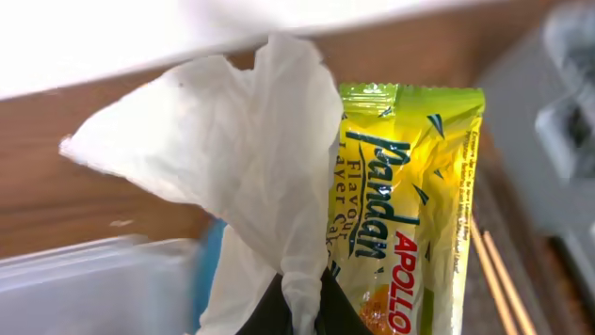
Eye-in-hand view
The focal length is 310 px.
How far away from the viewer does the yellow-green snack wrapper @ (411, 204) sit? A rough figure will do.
about 11 centimetres

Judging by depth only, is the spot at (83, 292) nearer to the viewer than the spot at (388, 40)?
yep

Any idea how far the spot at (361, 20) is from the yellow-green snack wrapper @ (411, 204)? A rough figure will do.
about 32 centimetres

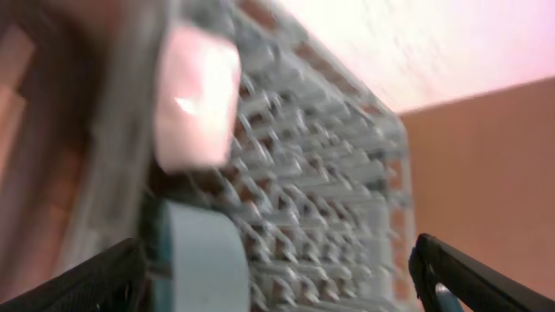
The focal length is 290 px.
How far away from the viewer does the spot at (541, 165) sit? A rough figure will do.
about 54 centimetres

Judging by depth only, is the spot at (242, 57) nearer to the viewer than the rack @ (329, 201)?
yep

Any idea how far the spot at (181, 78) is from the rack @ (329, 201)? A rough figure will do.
about 34 centimetres

